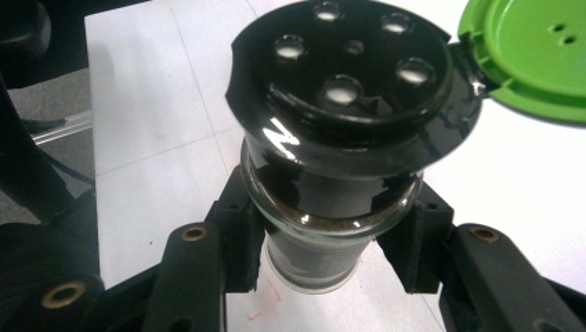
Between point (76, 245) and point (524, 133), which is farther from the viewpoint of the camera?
point (76, 245)

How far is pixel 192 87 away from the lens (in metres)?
0.306

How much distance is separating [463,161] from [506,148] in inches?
1.55

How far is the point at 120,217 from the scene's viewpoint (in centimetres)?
23.6

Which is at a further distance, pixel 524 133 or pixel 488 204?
pixel 524 133

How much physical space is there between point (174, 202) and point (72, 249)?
0.388 feet

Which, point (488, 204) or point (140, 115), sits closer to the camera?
point (488, 204)

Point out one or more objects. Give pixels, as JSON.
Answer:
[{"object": "glass spice shaker", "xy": [332, 180]}]

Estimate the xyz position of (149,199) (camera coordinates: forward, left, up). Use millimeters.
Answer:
(242, 115, -28)

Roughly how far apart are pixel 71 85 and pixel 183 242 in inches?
61.84

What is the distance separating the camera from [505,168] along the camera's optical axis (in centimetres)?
23.6

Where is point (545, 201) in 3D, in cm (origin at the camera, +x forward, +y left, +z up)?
(22.0, -18.6, -2.6)

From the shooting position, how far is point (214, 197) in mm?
240

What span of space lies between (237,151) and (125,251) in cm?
11.4

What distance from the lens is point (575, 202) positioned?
218 mm

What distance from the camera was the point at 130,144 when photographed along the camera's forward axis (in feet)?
0.895

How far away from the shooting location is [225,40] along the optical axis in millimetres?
342

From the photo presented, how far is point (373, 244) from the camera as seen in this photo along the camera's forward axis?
0.695ft
